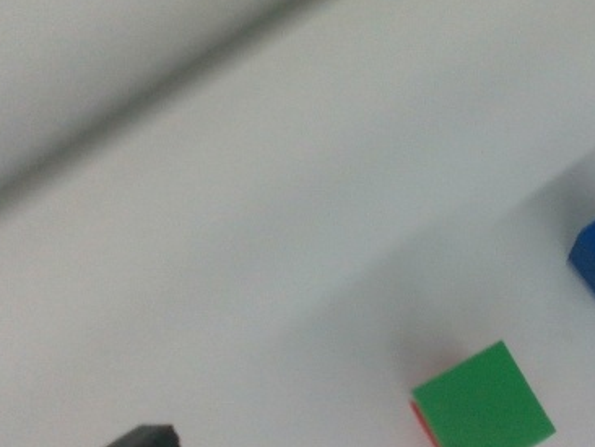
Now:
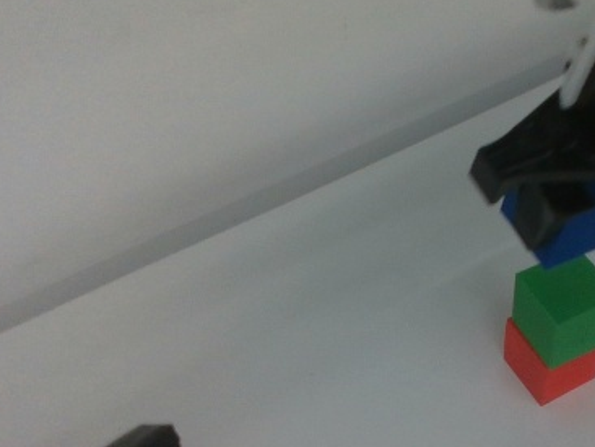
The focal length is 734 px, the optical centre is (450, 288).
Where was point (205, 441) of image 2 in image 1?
out of view
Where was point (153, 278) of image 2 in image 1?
out of view
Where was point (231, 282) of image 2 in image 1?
[83, 296]
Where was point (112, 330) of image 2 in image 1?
out of view
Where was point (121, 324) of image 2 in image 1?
out of view
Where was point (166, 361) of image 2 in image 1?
[12, 420]
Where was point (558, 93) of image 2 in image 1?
moved
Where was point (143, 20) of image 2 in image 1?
out of view
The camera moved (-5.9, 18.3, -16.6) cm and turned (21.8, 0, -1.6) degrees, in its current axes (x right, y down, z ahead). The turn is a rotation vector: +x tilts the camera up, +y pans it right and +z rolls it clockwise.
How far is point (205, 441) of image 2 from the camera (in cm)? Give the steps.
Same point in image 1: out of view, so can't triangulate
Estimated depth ~ 51.6 cm
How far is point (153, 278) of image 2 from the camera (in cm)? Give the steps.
Same point in image 1: out of view, so can't triangulate
Estimated depth ~ 61.8 cm
